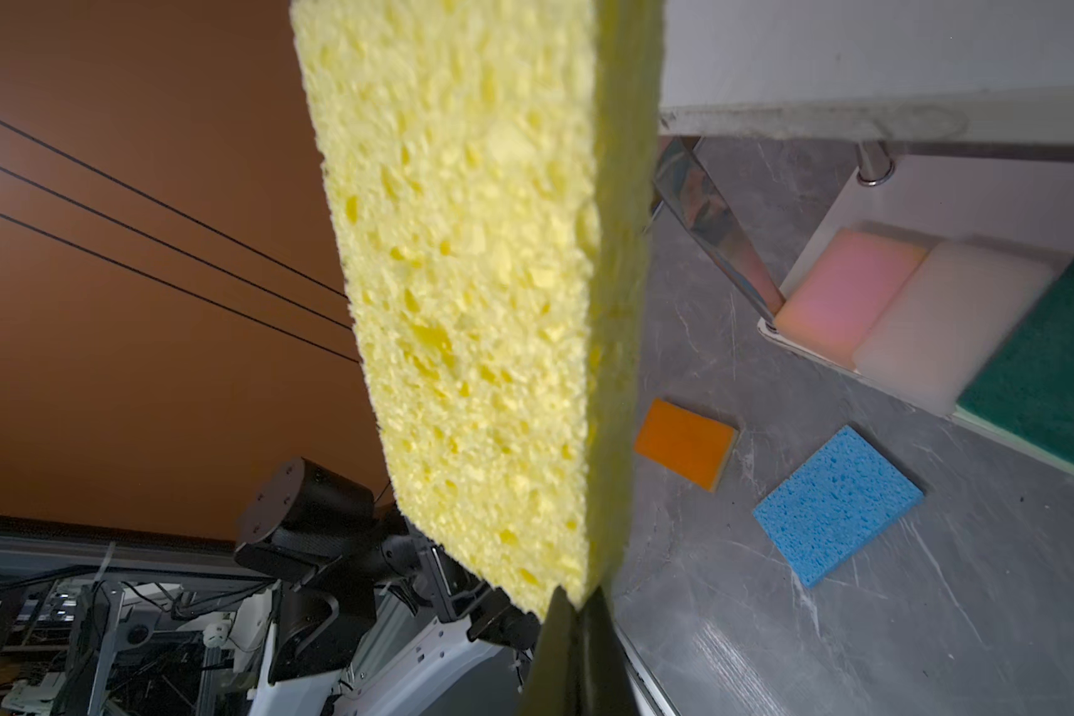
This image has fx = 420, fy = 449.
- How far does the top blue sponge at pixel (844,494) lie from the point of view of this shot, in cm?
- 37.7cm
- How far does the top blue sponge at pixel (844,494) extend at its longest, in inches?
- 4.7in
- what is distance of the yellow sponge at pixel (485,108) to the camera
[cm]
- 5.5cm
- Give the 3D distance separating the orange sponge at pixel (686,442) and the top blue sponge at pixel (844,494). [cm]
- 16.3cm
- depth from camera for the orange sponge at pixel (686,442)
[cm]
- 49.2cm
